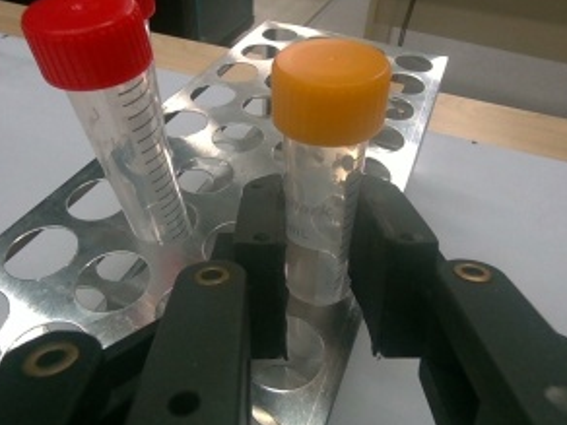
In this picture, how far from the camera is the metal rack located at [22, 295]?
Somewhere near 10 centimetres.

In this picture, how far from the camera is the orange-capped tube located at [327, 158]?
Somewhere near 7 centimetres.

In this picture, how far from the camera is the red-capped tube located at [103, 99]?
Somewhere near 8 centimetres.

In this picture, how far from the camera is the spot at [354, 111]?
Somewhere near 6 centimetres.

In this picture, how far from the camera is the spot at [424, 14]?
Somewhere near 127 centimetres.

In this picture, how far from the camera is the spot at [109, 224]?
Somewhere near 12 centimetres.

